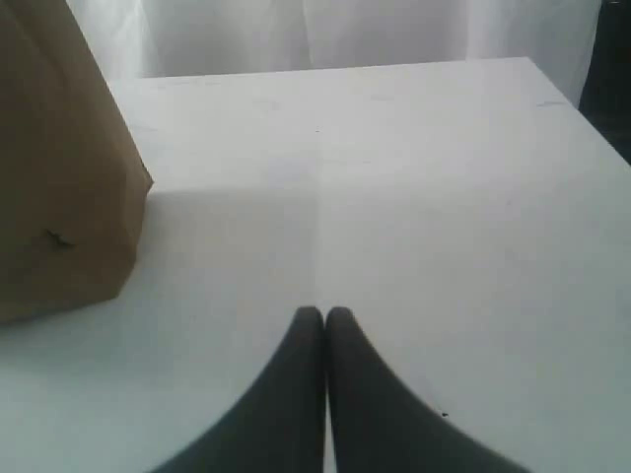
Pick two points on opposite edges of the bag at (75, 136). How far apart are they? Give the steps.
Real size: about 18.9 cm
Endpoints: (75, 24), (75, 306)
Size in pixels = 306 - 24 = 282 px
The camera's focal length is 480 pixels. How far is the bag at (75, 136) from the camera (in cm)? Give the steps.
Distance = focal length * real size / size in pixels = 480 * 18.9 / 282 = 32.2 cm
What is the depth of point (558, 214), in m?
0.405
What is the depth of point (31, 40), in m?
0.270
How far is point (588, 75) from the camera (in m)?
0.742
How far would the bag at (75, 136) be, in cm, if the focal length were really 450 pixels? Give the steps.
Distance = focal length * real size / size in pixels = 450 * 18.9 / 282 = 30.2 cm
